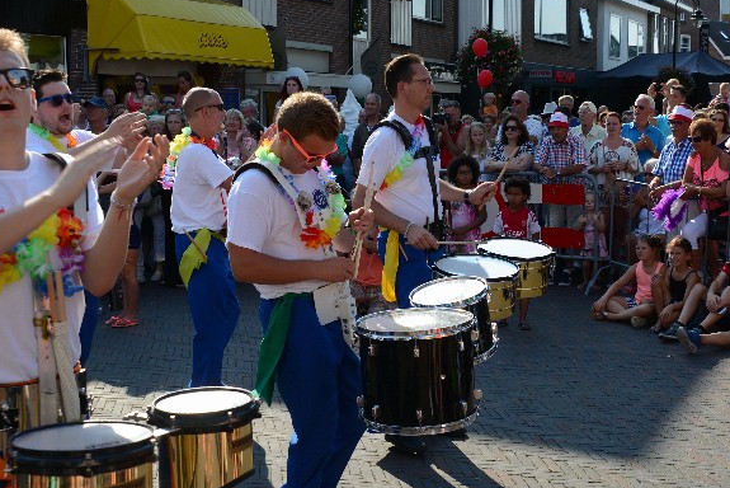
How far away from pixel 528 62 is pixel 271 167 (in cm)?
3360

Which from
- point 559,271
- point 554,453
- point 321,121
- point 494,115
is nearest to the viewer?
point 321,121

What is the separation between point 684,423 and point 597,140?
6771mm

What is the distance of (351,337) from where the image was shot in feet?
14.9

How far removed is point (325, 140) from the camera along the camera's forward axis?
14.2 ft

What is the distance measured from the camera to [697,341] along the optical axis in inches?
355

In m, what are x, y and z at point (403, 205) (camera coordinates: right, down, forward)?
(0.23, -0.23, 6.12)

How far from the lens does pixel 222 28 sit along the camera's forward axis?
66.9 feet

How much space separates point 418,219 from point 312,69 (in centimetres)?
1997

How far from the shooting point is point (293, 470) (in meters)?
4.42

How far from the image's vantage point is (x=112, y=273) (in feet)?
9.96

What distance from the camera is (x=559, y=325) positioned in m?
10.2

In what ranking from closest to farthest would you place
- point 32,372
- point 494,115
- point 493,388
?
point 32,372, point 493,388, point 494,115

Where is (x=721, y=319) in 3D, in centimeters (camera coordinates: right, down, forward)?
(323, 68, 925)

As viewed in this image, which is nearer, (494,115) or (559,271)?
(559,271)

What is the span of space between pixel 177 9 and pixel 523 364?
13180 millimetres

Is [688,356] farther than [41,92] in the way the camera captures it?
Yes

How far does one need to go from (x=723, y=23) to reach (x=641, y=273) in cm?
7002

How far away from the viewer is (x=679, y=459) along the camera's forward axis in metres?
5.99

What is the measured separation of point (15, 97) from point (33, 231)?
395 millimetres

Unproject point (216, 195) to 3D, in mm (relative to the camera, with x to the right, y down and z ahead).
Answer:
(-916, -302, 6526)

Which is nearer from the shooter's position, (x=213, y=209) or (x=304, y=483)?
(x=304, y=483)

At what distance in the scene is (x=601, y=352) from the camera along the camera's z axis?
354 inches
